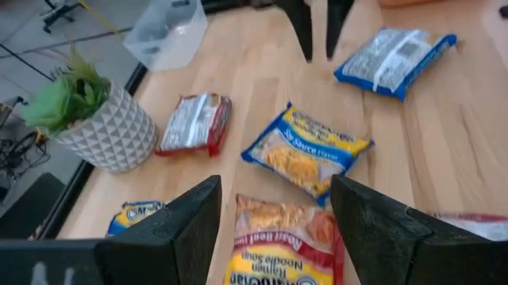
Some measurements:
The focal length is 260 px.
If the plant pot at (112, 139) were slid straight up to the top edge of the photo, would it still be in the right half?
No.
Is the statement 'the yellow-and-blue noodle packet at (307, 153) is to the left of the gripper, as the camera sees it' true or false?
False.
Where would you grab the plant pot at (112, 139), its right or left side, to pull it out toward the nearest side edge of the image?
Left.
